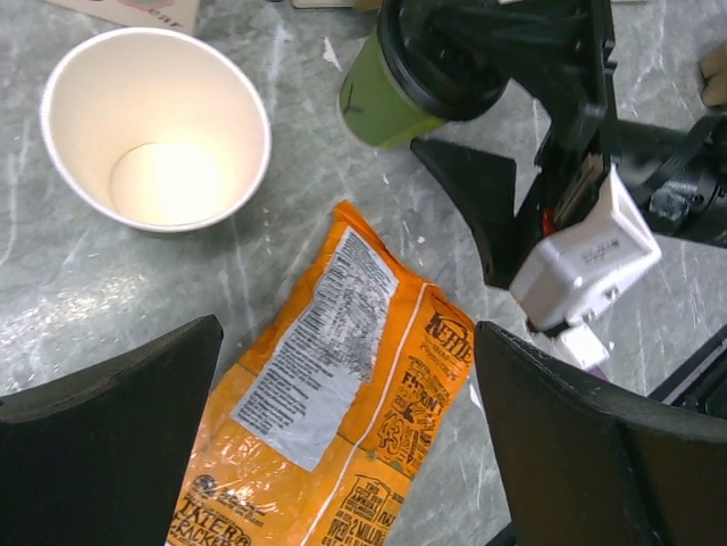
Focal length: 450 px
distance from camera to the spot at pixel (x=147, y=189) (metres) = 0.28
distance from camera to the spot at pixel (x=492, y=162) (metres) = 0.31
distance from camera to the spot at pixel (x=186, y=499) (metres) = 0.25
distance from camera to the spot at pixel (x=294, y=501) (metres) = 0.27
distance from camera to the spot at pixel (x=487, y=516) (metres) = 0.37
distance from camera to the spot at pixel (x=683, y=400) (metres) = 0.49
